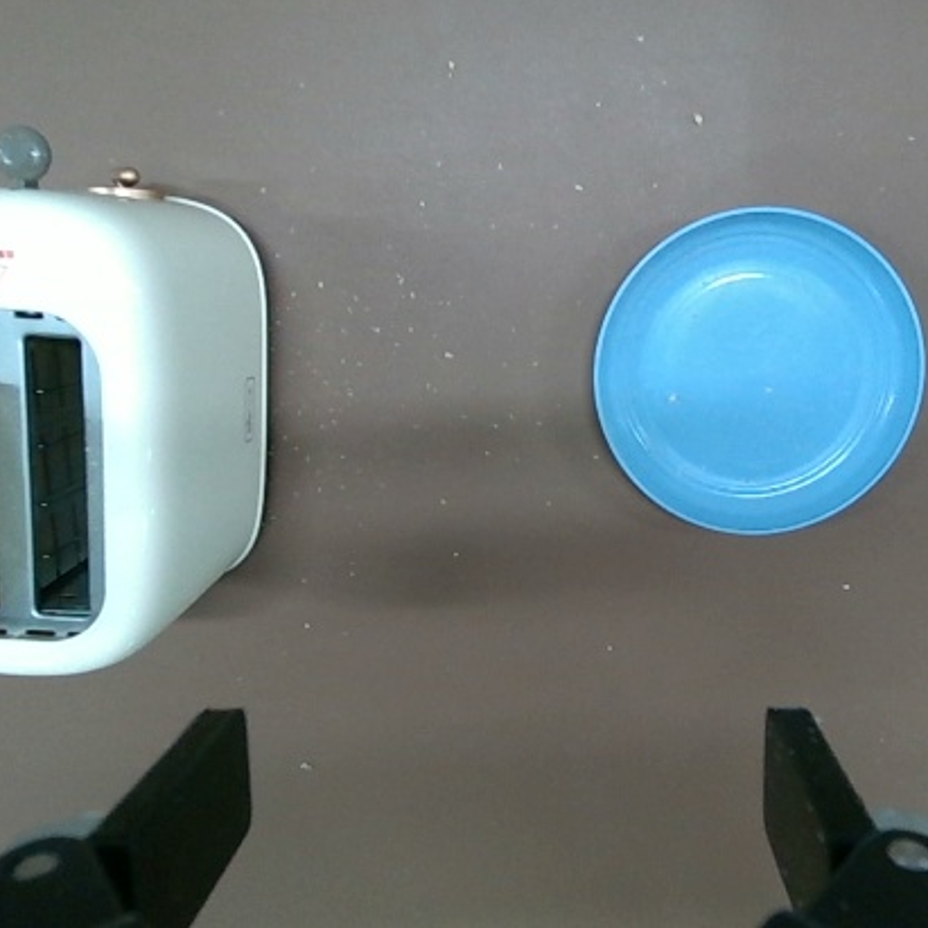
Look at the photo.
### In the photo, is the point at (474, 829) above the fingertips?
no

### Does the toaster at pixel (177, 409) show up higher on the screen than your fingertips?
yes

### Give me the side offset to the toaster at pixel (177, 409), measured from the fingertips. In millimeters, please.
left by 170 millimeters

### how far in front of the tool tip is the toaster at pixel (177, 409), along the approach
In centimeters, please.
24.4 centimeters

